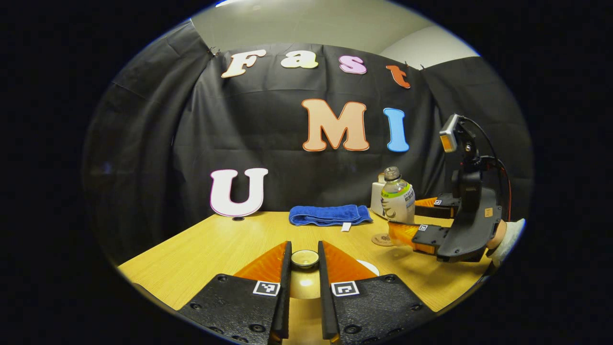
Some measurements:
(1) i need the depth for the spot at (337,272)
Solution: 9.1 centimeters
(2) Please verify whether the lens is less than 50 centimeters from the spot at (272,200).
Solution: no
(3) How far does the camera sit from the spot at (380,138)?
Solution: 81.5 centimeters
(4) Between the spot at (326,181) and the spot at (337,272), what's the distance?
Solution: 74.5 centimeters
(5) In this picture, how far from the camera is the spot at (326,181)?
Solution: 83.1 centimeters
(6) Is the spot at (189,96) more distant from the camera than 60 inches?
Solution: no
